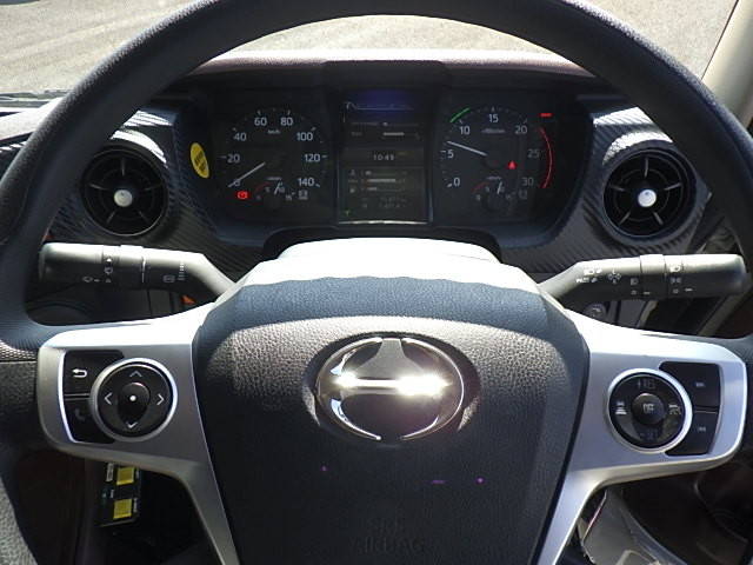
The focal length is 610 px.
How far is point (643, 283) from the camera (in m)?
0.357
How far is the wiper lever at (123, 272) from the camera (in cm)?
37.3
